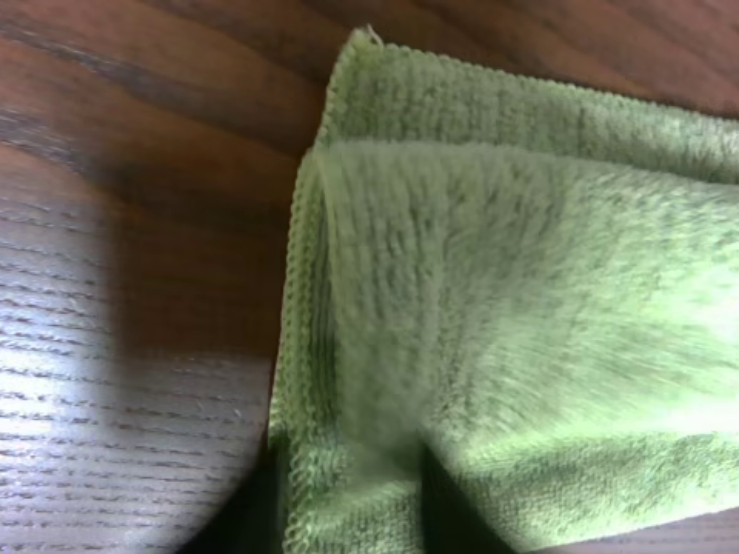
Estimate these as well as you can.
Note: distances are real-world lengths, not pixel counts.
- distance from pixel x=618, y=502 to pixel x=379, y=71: 0.134m.
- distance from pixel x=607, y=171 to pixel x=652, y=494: 0.098m.
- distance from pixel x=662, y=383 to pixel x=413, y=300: 0.082m.
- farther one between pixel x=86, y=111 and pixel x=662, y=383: Pixel x=662, y=383.
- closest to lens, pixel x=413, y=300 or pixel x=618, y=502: Pixel x=413, y=300.
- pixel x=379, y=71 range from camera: 0.105m.
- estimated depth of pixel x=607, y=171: 0.118m.
